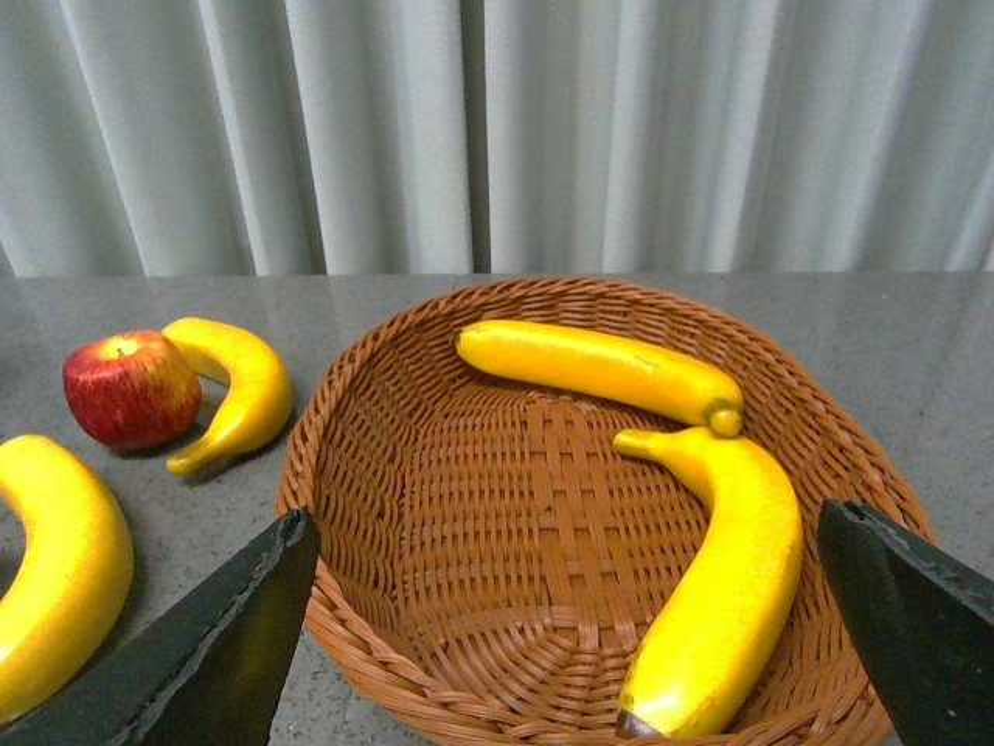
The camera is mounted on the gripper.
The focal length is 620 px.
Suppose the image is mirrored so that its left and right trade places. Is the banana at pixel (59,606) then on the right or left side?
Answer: Right
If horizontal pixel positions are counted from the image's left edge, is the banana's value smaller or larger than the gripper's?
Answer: Smaller
